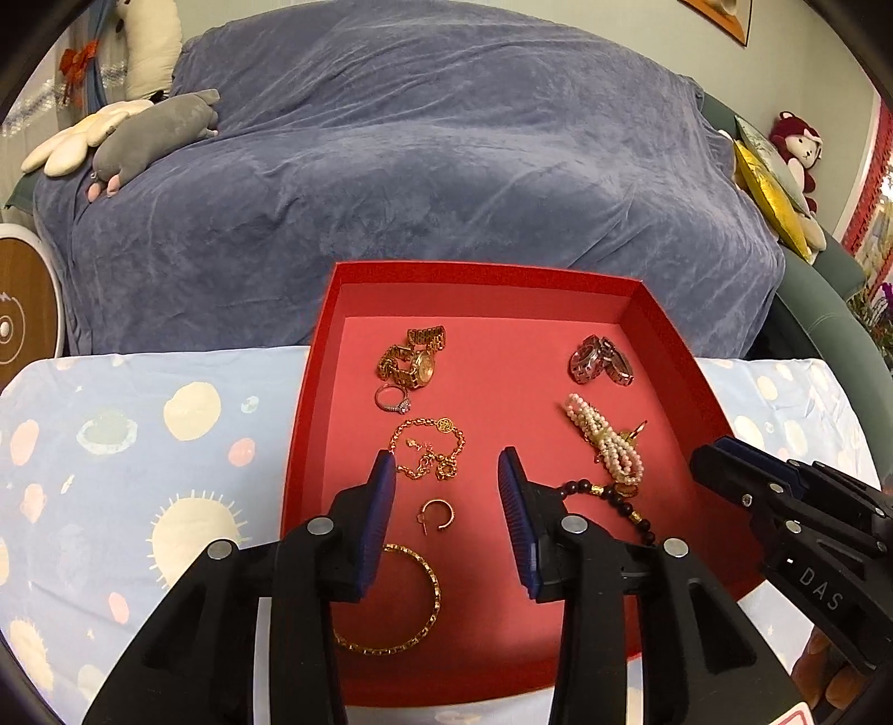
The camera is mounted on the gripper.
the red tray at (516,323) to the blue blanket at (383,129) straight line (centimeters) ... 67.3
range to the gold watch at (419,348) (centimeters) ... 22.9
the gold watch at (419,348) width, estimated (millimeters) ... 30
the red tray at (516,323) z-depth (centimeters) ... 26.4
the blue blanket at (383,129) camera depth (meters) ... 0.638
